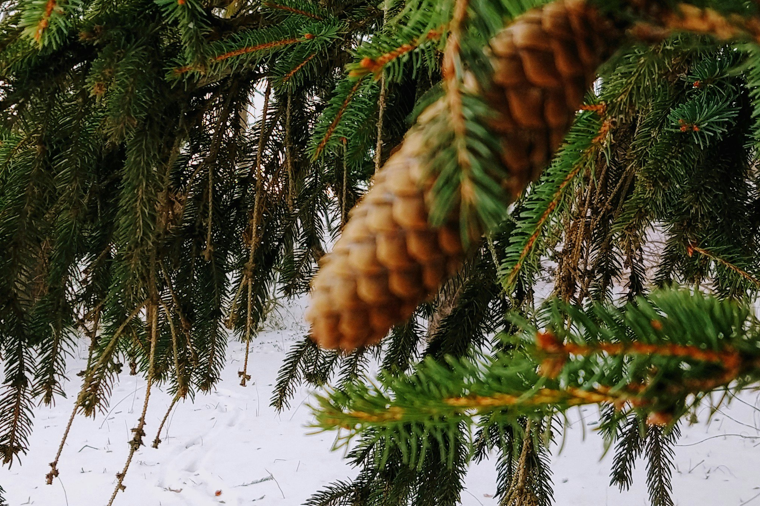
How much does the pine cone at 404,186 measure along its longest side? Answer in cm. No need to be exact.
~12 centimetres.

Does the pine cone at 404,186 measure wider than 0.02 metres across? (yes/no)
Yes.

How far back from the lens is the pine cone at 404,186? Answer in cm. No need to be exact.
~29 centimetres.

